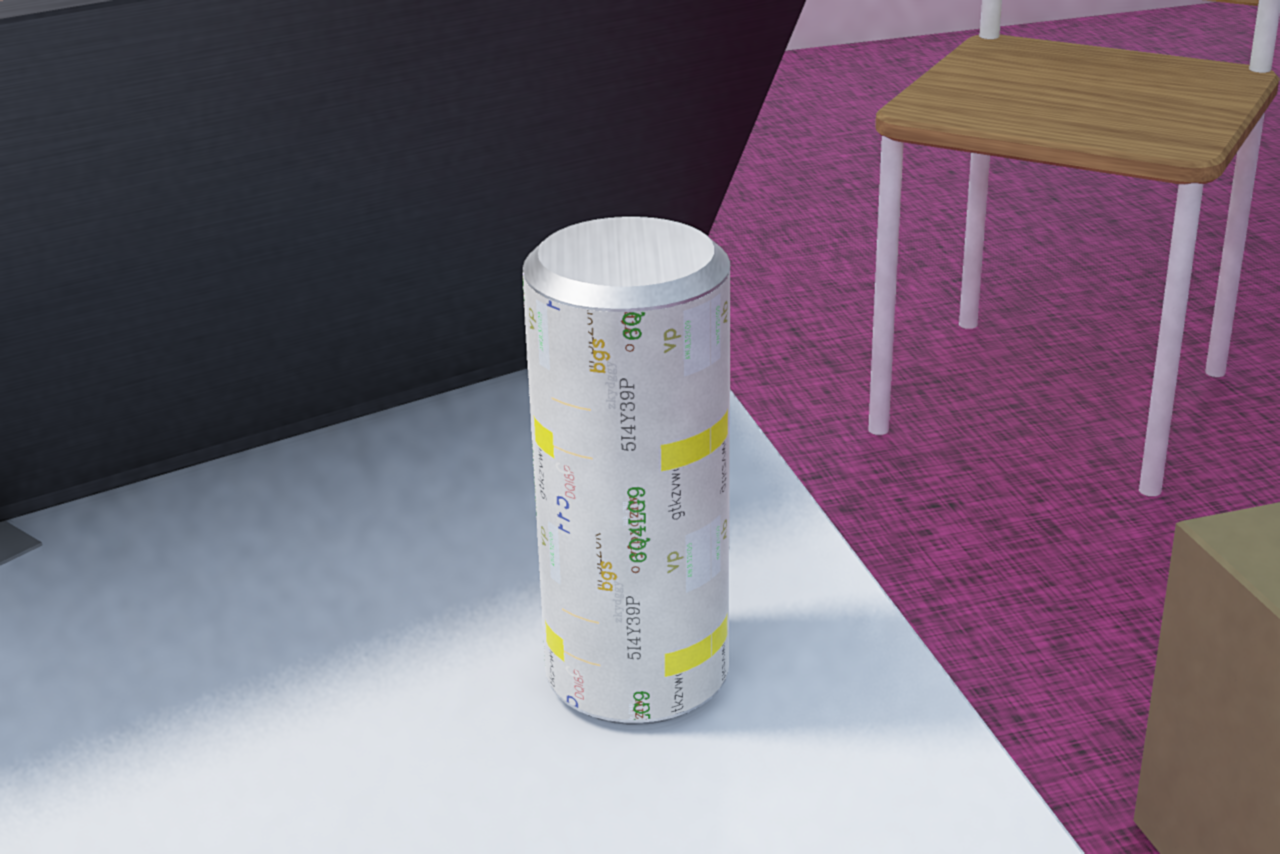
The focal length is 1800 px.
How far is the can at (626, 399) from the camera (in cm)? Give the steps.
Physical size ~ 13.9 cm
Endpoints: (626, 217), (626, 724)
Size in the image = 724 - 217 = 507 px
Depth = focal length * physical size / size in the image = 1800 * 13.9 / 507 = 49.3 cm
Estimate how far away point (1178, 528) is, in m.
1.628
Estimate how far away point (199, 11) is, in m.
0.464
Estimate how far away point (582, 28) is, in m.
0.547
